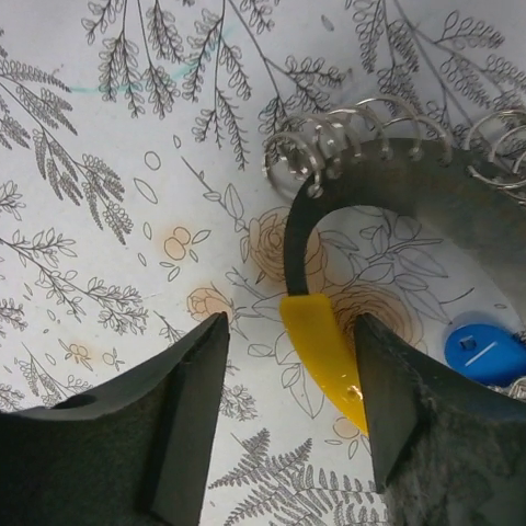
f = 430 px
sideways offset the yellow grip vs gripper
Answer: 8 mm to the right.
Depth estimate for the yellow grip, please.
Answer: About 146 mm.
